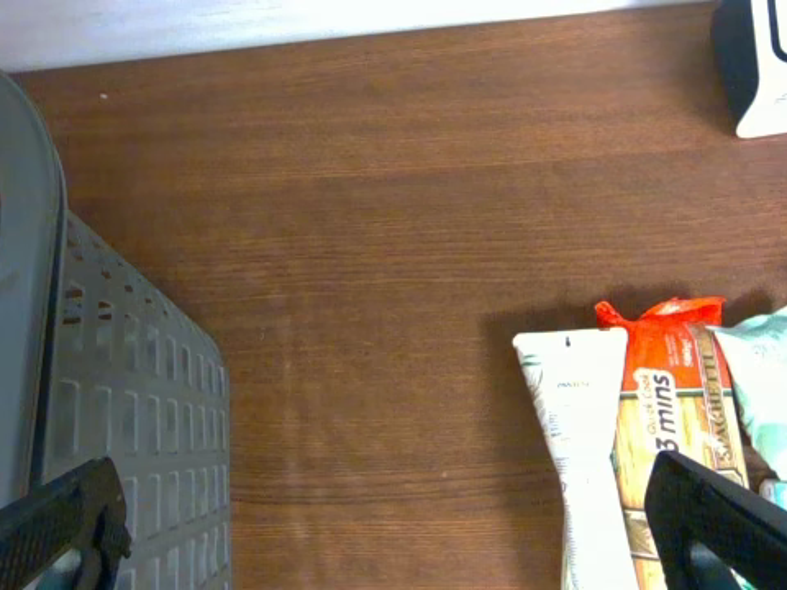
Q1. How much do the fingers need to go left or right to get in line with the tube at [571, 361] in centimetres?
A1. Right 13 cm

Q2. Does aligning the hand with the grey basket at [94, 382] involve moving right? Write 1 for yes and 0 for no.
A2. 0

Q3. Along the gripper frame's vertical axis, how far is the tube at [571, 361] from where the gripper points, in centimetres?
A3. Down 13 cm

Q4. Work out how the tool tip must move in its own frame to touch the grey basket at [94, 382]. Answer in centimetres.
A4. Left 12 cm; down 5 cm; forward 10 cm

